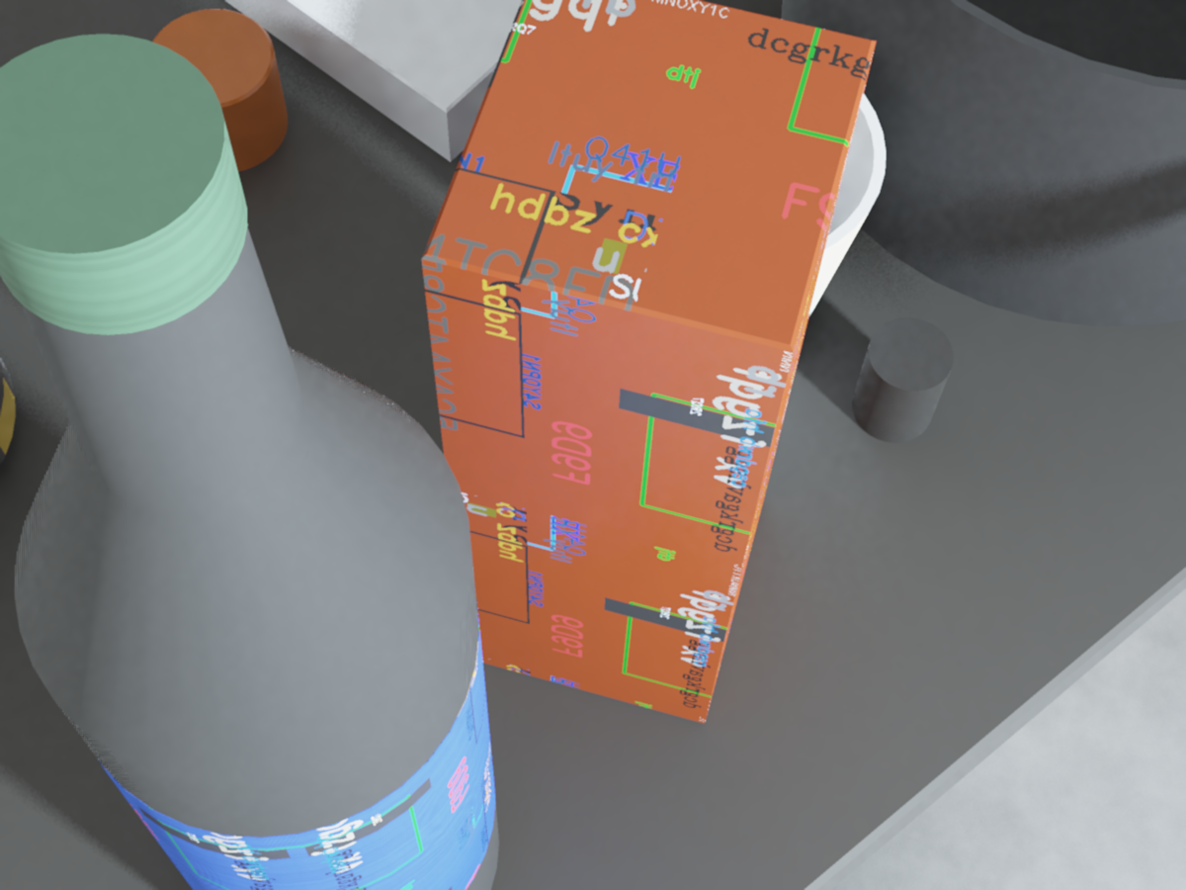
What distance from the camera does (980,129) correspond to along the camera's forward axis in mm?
482

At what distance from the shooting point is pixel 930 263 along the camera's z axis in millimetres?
545

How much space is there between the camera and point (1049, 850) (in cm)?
120.7

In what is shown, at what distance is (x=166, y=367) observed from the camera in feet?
0.716

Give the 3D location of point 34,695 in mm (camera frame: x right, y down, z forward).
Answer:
(-150, 67, 485)

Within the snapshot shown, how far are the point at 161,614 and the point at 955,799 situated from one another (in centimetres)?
103.0

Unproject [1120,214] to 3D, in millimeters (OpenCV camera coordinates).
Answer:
(143, -63, 491)

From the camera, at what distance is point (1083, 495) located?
519 mm

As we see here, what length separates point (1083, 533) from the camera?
1.684ft

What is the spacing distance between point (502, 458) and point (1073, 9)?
0.318 meters

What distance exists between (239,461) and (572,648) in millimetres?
228

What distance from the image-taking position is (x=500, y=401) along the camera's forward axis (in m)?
0.354

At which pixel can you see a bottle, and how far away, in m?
(228, 514), 0.252 m

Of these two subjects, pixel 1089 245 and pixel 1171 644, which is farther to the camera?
pixel 1171 644

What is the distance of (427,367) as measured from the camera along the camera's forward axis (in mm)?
534

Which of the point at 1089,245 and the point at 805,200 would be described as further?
the point at 1089,245

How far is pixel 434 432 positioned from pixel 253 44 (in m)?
0.131
